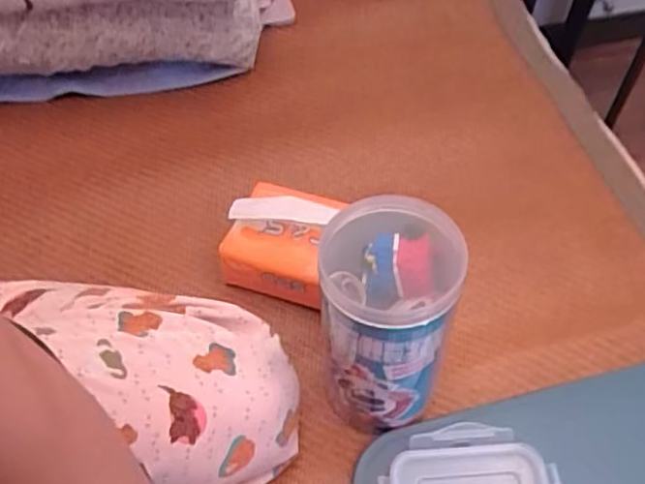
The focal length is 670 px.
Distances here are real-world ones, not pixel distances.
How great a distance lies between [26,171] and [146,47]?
0.642 ft

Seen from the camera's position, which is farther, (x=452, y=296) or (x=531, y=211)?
(x=531, y=211)

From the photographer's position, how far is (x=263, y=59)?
0.864m

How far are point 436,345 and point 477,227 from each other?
24.6 cm

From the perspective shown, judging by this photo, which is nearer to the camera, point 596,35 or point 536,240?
point 536,240

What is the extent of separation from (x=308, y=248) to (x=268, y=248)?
3.6 cm

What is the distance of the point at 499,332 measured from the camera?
62.6cm

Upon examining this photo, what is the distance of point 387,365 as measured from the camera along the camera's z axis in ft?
1.532

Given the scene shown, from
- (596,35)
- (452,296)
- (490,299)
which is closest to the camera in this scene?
(452,296)

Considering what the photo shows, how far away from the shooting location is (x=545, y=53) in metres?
0.902

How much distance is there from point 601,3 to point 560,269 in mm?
1194

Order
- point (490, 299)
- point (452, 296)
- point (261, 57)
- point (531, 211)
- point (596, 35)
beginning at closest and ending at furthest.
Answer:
point (452, 296) → point (490, 299) → point (531, 211) → point (261, 57) → point (596, 35)

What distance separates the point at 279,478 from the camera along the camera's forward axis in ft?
1.810

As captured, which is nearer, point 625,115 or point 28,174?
point 28,174

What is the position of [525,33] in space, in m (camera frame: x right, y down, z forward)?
(0.278, -0.286, 0.920)

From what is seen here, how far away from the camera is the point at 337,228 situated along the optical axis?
478 mm

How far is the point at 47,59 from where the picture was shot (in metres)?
0.753

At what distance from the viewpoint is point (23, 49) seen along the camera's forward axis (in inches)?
28.78

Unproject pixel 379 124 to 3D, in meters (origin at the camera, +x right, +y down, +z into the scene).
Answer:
(0.065, -0.135, 0.769)

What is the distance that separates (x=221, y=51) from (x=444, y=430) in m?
0.499

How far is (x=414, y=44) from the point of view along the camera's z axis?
2.819ft

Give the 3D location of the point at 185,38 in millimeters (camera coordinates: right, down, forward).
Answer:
(-157, -234, 770)

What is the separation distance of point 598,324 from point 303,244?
0.948ft
